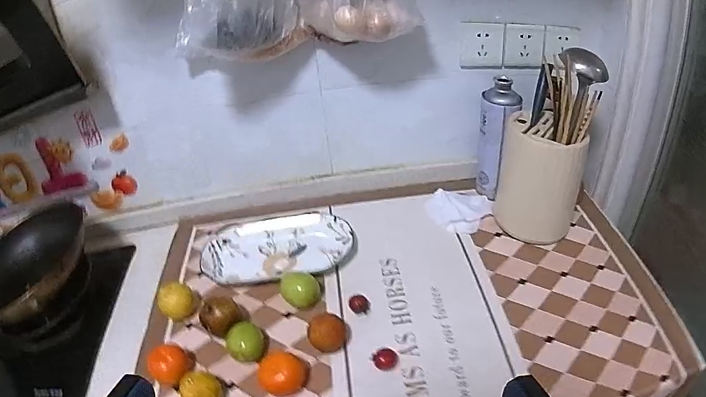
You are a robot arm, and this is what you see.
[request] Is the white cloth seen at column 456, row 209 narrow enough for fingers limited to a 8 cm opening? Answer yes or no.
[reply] no
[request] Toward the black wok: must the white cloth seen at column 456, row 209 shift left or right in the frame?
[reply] left
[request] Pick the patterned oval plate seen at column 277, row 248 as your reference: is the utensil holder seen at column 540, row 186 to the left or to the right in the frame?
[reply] right
